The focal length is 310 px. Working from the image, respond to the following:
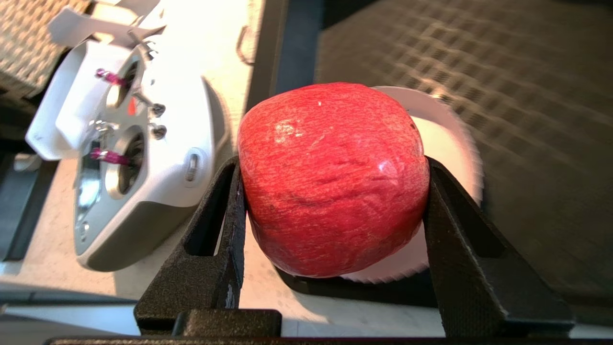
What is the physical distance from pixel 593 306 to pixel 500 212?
4.8 centimetres

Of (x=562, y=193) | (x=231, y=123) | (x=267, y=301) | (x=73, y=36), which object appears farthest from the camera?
(x=73, y=36)

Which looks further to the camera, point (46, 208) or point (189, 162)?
point (46, 208)

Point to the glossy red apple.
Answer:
[332,180]

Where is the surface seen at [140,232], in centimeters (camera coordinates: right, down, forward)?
(-12.7, 4.6, 23.7)

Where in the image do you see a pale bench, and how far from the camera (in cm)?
[225,38], 34.2 cm

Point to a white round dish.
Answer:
(450, 143)

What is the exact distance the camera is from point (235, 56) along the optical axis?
0.322 m

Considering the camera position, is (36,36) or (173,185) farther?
(36,36)

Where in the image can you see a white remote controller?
(139,158)

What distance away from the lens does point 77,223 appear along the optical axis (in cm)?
26.5

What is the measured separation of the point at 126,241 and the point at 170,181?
0.226 ft

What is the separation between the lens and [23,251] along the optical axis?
1.362 feet

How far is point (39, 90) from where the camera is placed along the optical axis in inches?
21.10

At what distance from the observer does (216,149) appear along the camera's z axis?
0.277 metres

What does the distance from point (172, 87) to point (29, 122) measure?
1.120ft

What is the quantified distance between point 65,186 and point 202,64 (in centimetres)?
26.6

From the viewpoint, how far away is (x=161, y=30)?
42.3cm

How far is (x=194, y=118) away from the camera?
0.783 ft

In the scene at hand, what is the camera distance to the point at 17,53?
0.512m

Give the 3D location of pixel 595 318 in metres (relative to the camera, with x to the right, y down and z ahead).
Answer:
(0.113, 0.057, 0.119)
